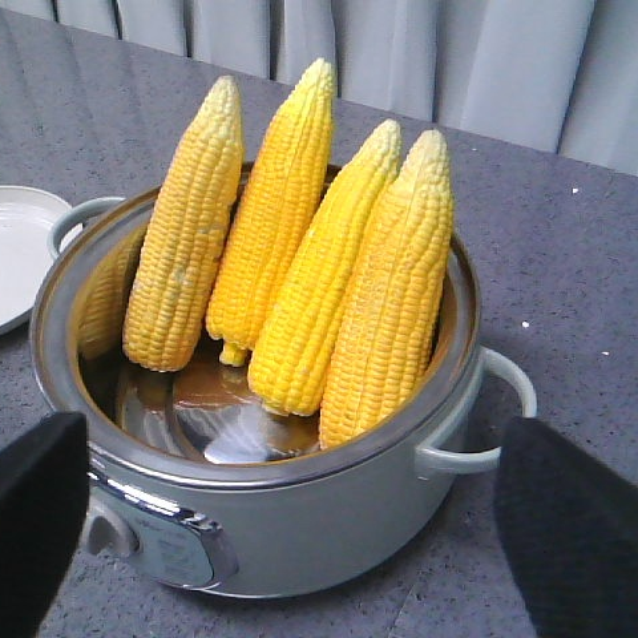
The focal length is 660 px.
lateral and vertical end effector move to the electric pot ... 3.2 centimetres left / 10.9 centimetres down.
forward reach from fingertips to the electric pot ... 13.1 centimetres.
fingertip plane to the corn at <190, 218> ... 27.5 centimetres.
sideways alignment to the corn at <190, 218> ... 6.1 centimetres left.
